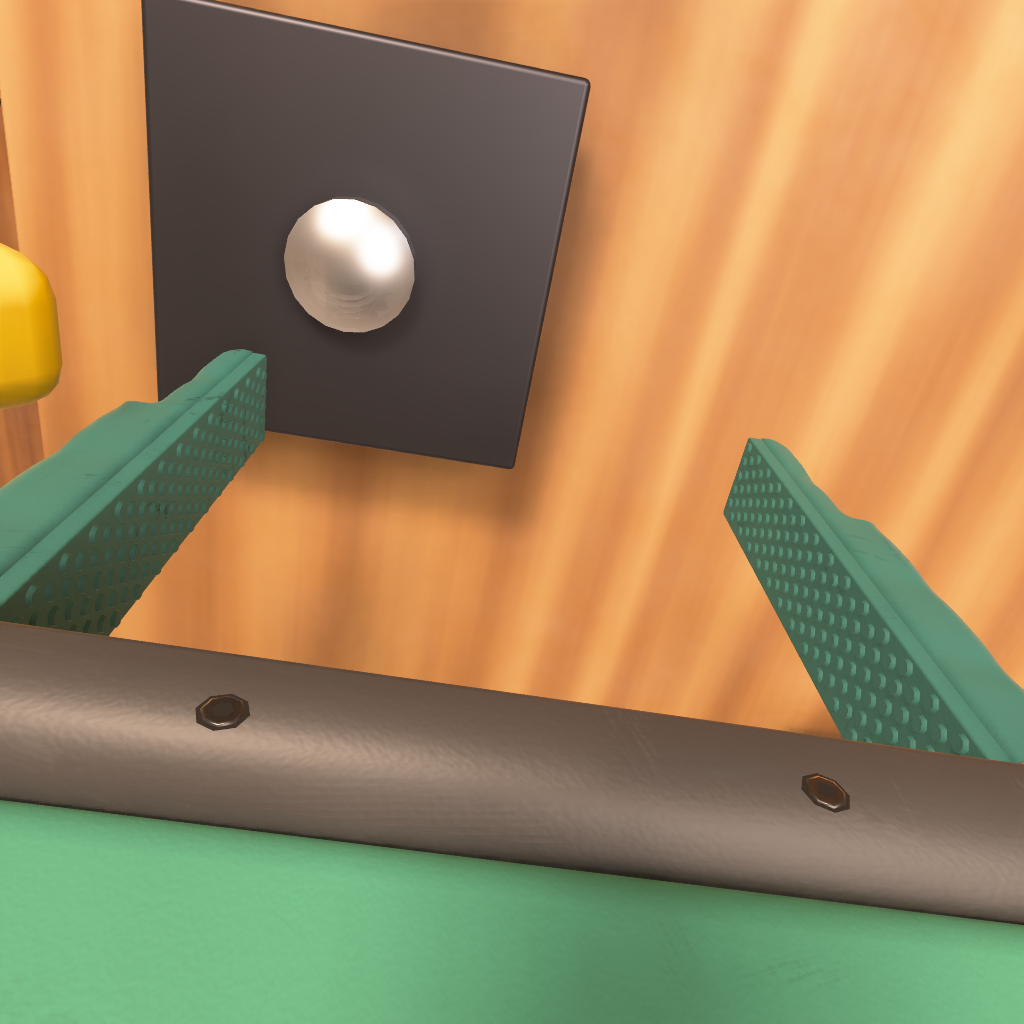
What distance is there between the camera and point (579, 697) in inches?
14.25

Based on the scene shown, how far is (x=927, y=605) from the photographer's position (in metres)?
0.136

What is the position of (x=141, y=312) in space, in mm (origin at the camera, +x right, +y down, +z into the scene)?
(-133, -71, 273)

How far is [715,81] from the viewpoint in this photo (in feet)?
0.791

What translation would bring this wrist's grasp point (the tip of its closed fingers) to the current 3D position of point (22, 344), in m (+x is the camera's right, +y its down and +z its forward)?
(-0.082, -0.008, -0.077)

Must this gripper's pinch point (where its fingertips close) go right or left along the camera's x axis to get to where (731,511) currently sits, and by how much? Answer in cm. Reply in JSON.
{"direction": "right", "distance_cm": 6.2}

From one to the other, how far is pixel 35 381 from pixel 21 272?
0.019 metres

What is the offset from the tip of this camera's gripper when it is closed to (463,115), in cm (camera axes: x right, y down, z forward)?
(-1.2, -8.9, 0.3)

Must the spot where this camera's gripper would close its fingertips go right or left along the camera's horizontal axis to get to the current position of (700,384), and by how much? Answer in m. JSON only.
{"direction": "right", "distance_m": 0.073}

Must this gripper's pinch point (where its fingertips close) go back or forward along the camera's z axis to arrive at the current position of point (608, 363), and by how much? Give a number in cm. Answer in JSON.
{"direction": "forward", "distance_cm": 7.7}

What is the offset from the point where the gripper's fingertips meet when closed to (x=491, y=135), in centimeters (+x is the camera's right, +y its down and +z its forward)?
(-0.4, -8.5, 0.6)

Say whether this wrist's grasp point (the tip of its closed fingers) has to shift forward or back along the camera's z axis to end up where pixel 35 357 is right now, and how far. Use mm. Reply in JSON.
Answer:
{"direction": "back", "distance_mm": 74}

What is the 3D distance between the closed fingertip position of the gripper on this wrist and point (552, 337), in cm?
8.6

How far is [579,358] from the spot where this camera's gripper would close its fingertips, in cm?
8.8

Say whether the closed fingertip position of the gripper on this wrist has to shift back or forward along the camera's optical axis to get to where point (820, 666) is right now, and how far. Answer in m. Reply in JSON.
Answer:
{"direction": "back", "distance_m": 0.058}

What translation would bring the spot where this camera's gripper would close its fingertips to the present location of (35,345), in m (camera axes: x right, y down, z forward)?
(-0.081, -0.009, -0.075)

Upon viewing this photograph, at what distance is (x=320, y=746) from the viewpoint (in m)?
0.069

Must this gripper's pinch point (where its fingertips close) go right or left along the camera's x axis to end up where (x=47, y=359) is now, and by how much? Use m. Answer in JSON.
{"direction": "left", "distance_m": 0.081}
